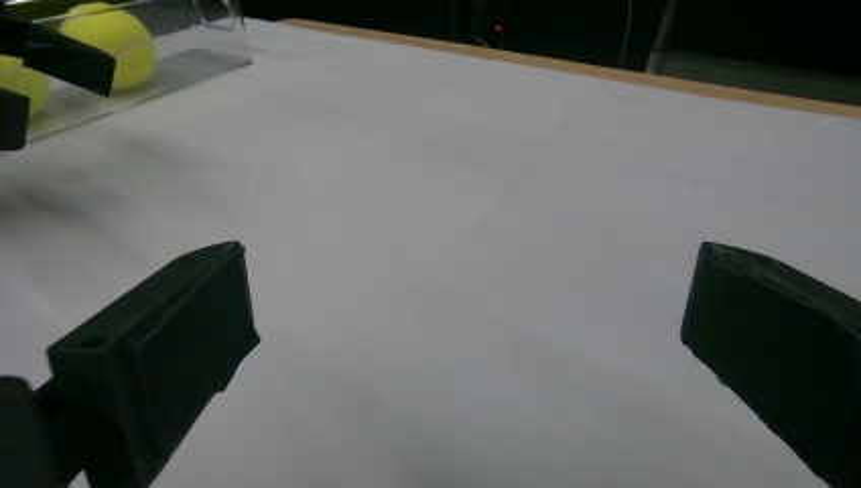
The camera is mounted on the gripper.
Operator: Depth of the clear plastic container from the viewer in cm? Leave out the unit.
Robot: 39.4
